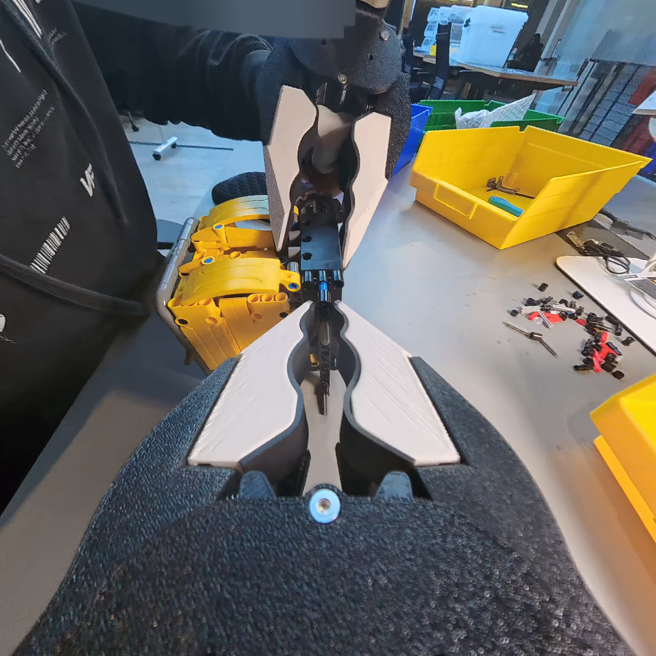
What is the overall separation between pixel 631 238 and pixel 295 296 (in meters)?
0.626

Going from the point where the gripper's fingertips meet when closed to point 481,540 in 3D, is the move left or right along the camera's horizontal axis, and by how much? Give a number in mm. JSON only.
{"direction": "right", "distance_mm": 26}

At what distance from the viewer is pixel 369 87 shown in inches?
6.78

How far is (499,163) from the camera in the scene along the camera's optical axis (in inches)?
22.04

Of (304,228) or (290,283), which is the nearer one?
(290,283)

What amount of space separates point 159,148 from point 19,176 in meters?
2.961

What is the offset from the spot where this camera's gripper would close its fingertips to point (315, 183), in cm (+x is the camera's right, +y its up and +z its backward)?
(-1.1, 10.7, -7.8)

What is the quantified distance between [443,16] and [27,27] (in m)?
5.738

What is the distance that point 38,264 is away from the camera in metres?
0.178

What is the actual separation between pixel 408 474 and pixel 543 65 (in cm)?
693.1

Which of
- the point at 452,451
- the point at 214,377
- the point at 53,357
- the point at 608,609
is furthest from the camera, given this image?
the point at 53,357

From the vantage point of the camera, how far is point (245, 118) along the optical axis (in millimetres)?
296

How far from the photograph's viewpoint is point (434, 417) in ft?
0.242

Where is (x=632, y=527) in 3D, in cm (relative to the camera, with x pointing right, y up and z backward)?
(19.1, -12.5, -17.3)

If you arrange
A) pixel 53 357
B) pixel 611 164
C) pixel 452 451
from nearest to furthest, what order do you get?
pixel 452 451
pixel 53 357
pixel 611 164

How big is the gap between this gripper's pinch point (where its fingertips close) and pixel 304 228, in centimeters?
5.3

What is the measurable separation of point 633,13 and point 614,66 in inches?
19.05

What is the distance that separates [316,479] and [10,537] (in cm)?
16.5

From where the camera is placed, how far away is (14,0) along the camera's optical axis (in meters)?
0.169

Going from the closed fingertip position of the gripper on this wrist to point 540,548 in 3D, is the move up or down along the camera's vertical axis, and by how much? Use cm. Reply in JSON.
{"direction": "down", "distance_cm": 5.4}

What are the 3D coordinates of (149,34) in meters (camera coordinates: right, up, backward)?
(-0.174, 0.287, -0.269)

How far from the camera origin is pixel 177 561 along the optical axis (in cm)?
4.5

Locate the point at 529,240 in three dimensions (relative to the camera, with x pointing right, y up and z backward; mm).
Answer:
(311, 136, -424)

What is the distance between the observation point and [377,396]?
0.261 ft

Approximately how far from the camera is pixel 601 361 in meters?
0.263

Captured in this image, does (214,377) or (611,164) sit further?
(611,164)

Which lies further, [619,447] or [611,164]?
[611,164]
